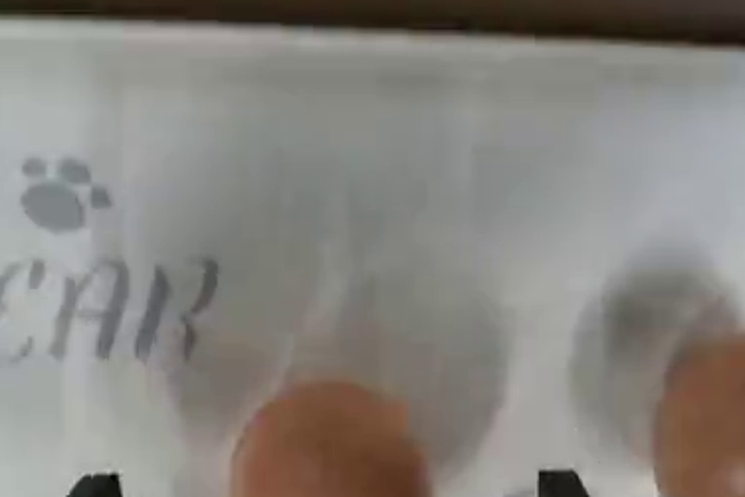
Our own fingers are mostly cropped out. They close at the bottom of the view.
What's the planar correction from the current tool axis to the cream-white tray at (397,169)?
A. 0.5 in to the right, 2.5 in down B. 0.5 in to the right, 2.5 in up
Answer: B
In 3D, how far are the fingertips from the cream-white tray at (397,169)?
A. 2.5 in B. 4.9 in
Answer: A
